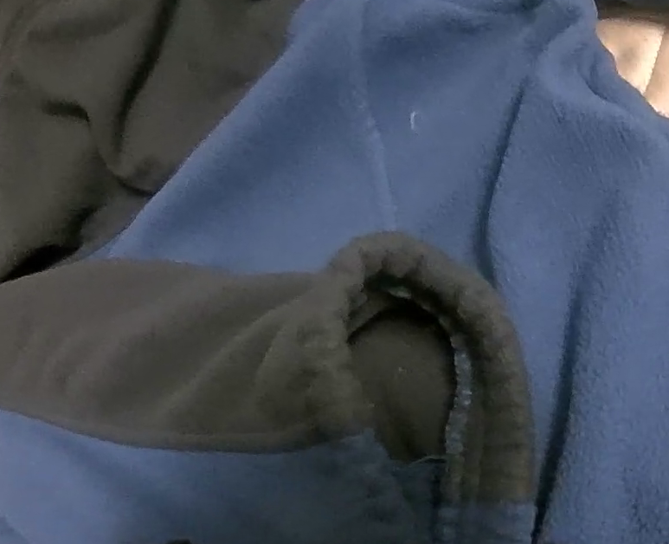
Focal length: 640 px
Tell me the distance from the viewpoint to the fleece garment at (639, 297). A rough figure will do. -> ~150 millimeters
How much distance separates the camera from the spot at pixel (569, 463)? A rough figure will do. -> ~138 millimeters
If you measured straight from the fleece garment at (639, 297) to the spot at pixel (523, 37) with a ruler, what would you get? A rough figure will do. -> ~107 millimeters
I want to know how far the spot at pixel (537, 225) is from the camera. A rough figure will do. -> ~178 millimeters
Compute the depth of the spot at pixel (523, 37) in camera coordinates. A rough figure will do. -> ~208 millimeters
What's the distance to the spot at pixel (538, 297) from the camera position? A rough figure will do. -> ~169 millimeters
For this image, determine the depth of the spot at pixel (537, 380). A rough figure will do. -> ~157 millimeters
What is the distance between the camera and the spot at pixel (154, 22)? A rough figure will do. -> ~294 millimeters
